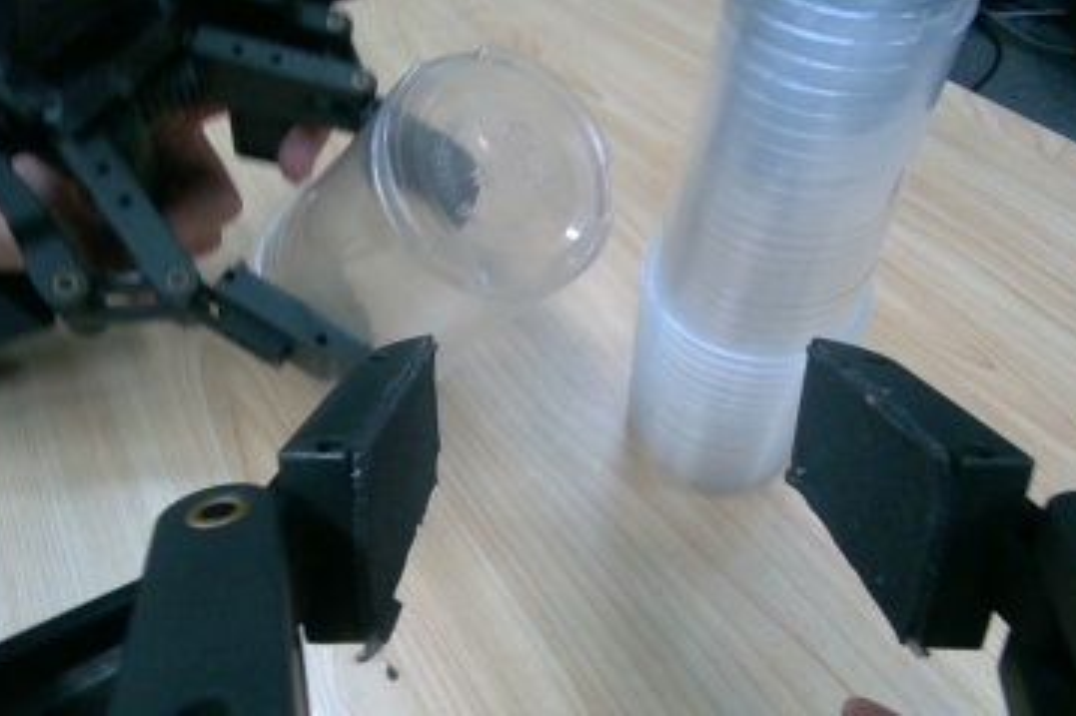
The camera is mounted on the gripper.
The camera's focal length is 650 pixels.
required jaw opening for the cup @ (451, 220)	4 cm
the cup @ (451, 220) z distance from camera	12 cm
